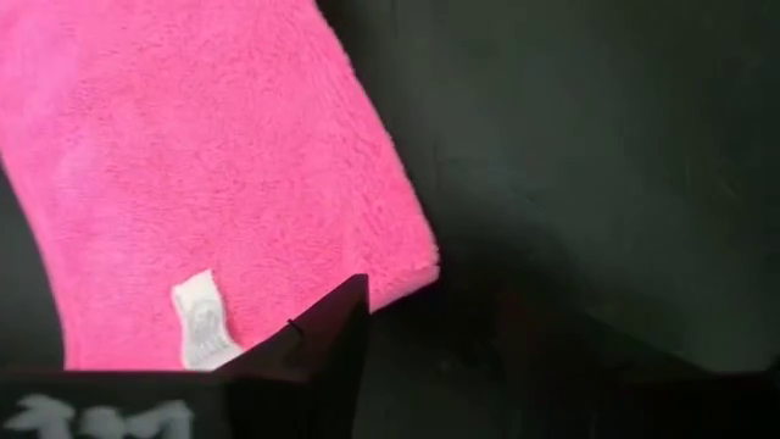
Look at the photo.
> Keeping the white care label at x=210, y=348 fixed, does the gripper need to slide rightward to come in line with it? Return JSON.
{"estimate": false}
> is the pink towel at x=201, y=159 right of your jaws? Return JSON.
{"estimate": false}
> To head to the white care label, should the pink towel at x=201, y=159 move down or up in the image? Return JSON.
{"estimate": "down"}
